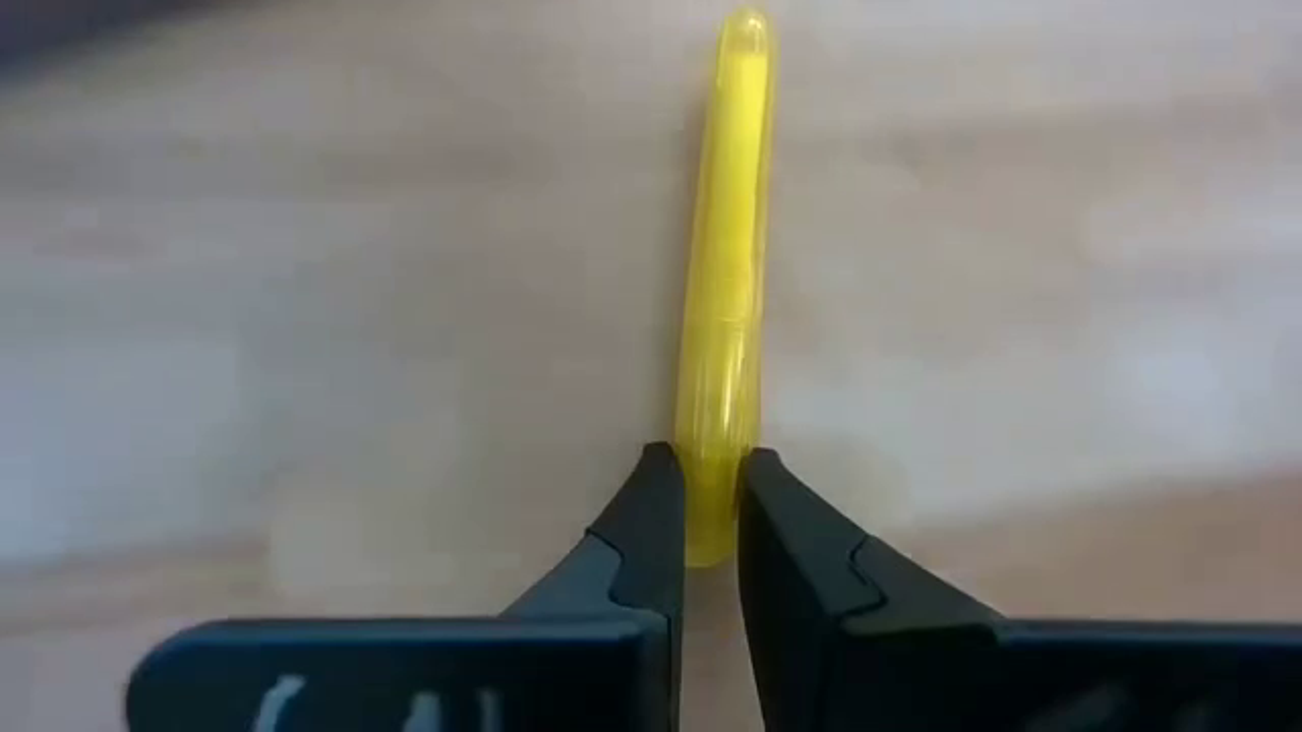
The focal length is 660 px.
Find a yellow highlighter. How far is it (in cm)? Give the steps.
Pixel: (717, 409)
Opposite edges: (687, 286), (762, 290)
Span in pixels = √((762 − 687)² + (290 − 286)²) = 75 px
True span ≈ 1.0 cm
Distance from the camera = focal length × true span / span in pixels = 660 × 1.0 / 75 = 8.8 cm
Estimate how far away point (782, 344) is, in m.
0.092
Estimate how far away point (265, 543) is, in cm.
9.1
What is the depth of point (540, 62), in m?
0.088
